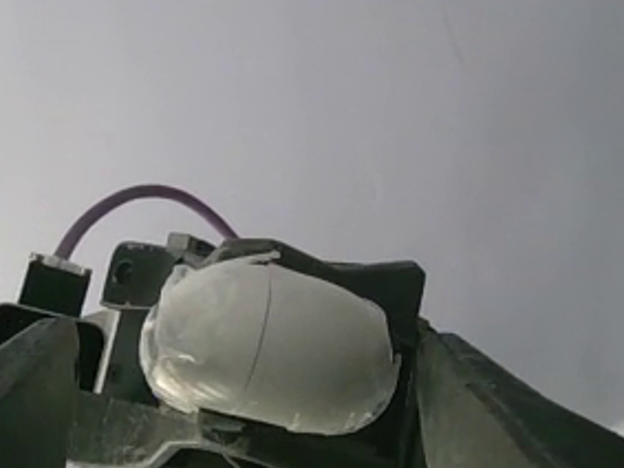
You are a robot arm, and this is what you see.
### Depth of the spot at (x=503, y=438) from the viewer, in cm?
Approx. 9.7 cm.

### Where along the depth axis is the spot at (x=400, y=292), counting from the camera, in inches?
Approx. 8.1 in.

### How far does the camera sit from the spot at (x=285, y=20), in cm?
Approx. 67.0 cm.

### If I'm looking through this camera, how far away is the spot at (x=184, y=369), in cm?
Approx. 12.7 cm.

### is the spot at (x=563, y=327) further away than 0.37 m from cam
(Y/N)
Y.

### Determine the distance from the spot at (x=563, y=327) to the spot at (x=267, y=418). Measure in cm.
Approx. 65.9 cm.

